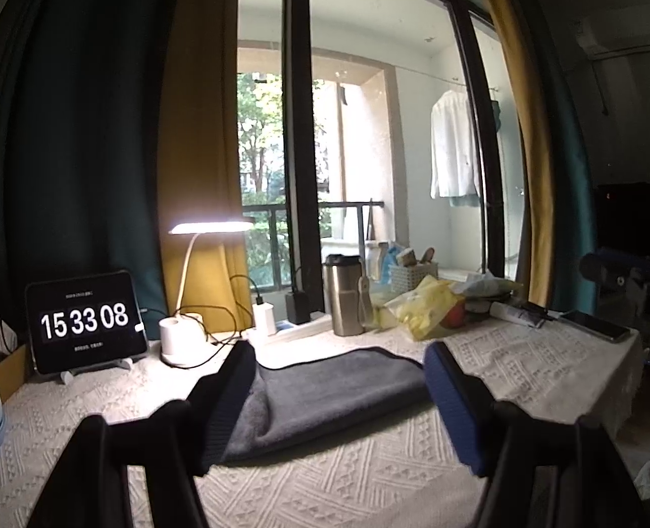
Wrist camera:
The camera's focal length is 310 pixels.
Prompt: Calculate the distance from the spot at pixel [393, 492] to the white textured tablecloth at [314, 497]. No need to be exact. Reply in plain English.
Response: It's about 7 cm.

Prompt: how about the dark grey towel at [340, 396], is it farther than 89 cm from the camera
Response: No.

